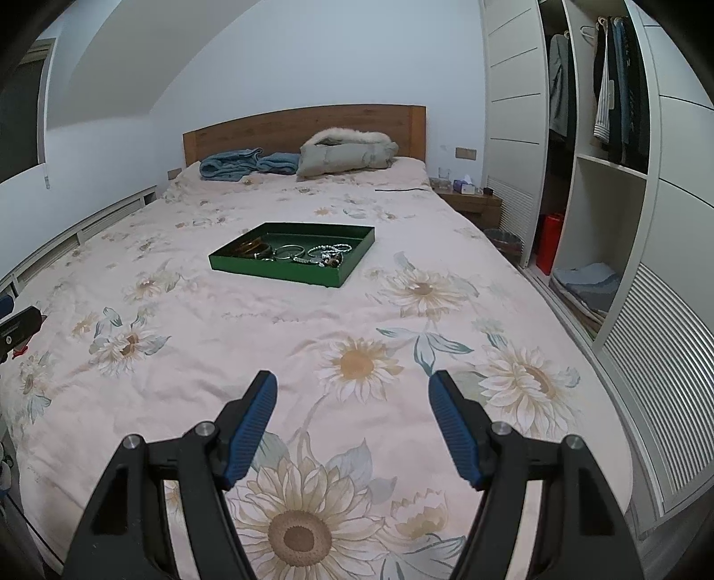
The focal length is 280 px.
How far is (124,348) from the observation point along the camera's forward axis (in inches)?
12.15

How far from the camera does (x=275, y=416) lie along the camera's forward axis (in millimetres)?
245

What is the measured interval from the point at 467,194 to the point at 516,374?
156.4 cm

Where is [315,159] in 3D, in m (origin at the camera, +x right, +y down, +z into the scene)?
(-0.204, -0.750, 1.315)

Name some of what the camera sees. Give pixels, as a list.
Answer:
- brown bangles [252,247]
- open wardrobe [598,179]

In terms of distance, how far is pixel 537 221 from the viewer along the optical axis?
1214 mm

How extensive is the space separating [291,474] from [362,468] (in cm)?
6.1

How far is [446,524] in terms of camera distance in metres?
0.150

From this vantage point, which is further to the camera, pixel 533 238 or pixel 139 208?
pixel 139 208

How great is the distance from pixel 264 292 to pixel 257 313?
0.195ft

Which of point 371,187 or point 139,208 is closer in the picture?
point 371,187

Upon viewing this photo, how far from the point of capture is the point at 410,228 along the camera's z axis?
676 mm

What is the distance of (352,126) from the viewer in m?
1.588

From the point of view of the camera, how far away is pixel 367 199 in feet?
3.180

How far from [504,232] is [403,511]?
65.61 inches

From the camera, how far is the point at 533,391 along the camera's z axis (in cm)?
23.4

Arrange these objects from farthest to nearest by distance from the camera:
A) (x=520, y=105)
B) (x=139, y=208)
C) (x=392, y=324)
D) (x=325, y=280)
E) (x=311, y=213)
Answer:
1. (x=139, y=208)
2. (x=520, y=105)
3. (x=311, y=213)
4. (x=325, y=280)
5. (x=392, y=324)

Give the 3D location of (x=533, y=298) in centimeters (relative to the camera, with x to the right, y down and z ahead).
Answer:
(31.3, -0.4, 40.3)
